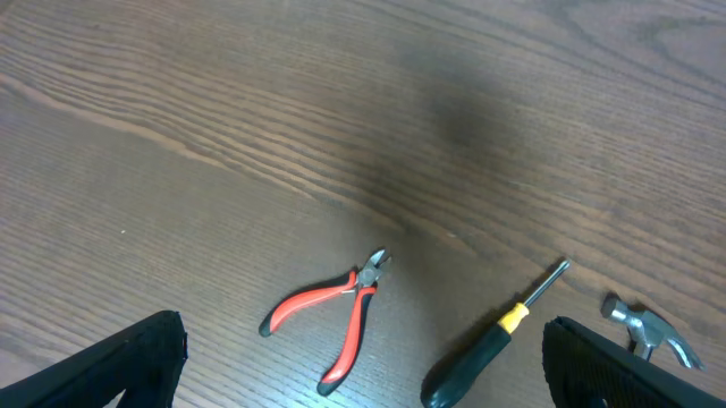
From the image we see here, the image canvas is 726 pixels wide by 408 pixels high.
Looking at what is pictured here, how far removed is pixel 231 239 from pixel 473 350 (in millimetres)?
202

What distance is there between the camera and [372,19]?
13.77 inches

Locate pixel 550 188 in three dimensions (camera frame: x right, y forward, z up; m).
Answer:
(0.151, 0.300, 0.013)

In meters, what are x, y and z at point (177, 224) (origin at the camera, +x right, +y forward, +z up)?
(-0.154, 0.301, -0.017)

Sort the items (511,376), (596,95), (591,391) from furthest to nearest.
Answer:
(596,95), (511,376), (591,391)

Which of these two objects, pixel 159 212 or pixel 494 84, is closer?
pixel 159 212

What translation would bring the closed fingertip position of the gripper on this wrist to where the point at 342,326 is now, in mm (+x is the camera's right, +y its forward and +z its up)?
(-17, 180, -58)

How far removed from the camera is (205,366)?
0.271 meters

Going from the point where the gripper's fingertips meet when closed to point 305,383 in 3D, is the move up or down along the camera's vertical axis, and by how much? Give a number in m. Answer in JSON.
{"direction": "down", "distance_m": 0.096}

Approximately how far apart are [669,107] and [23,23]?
0.609m

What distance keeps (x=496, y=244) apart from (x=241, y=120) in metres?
0.240

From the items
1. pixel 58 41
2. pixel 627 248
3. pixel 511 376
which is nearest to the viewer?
pixel 511 376

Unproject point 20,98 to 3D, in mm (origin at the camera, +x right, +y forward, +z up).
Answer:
(-318, 337, 98)

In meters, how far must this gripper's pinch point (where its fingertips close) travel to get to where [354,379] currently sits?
0.195

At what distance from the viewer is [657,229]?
288mm

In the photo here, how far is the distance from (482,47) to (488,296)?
0.224 m

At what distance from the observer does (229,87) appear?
1.096 ft

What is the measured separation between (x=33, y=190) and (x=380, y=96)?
0.310 meters

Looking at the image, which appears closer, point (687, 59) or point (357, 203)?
point (357, 203)

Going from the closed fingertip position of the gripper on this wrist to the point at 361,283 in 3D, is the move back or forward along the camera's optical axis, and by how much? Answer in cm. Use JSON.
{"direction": "forward", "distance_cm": 18.2}

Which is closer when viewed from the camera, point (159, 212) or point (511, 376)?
point (511, 376)

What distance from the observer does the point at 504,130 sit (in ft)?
1.033

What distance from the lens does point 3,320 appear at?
285 mm

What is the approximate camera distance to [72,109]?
33.2cm

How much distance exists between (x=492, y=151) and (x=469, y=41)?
11.1 centimetres

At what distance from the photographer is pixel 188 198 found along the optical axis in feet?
1.005

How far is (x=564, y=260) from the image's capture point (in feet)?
0.932
